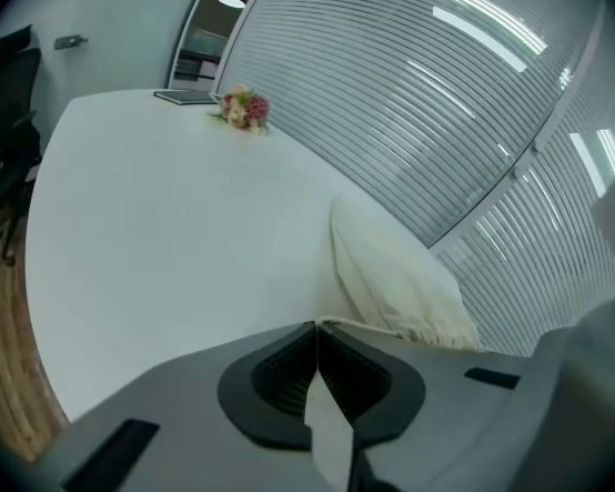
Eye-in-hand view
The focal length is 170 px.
Order the spot at pixel <180, 337> and the spot at pixel <189, 218> by distance to the camera: which is closest? Answer in JSON. Answer: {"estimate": "spot at pixel <180, 337>"}
For the log: distance between the spot at pixel <171, 183> and the spot at pixel <159, 240>, in centimetres? No need to be exact. Answer in JSON. Answer: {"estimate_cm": 9}
From the viewpoint of this shot, is the spot at pixel <253, 93> under 20cm away? Answer in JSON. Answer: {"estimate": false}
Depth of the spot at pixel <300, 173> from the viewer, in centimetres? No need to be exact. Answer in JSON. Answer: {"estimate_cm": 34}
Depth of the spot at pixel <177, 184> from the viewer, in centimetres? No need to be exact. Answer in JSON. Answer: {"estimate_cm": 17}
Work out how far the spot at pixel <159, 240> is from the camera's viewpoint. (Unit: centimetres) No need to be exact. Answer in JSON. Answer: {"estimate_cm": 13}
